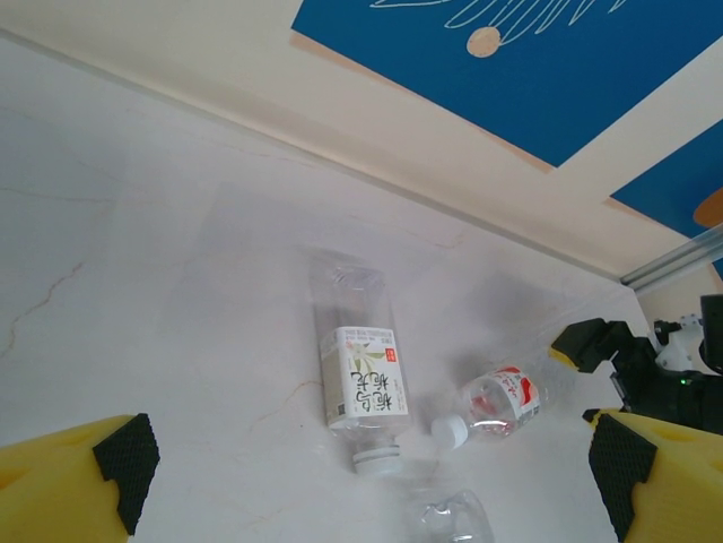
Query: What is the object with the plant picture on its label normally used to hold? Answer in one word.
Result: Drinks
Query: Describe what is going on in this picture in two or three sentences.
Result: Several clear plastic bottles lie on a pale surface, and one of them is only partly in view at the bottom. Yellow gripper fingers with black textured pads reach in from the lower left and right, and another black gripper with yellow tips is on the right. Blue artwork hangs on the cream wall behind.
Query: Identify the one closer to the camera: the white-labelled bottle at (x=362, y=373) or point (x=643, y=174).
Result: Of the white-labelled bottle at (x=362, y=373) and point (x=643, y=174), nearest the camera position is the white-labelled bottle at (x=362, y=373).
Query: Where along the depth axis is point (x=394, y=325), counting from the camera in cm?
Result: The depth of point (x=394, y=325) is 49.8 cm.
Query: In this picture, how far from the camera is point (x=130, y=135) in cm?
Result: Looking through the camera, point (x=130, y=135) is about 44.4 cm away.
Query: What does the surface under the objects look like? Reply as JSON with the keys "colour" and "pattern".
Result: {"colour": "white", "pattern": "marble-like veins"}
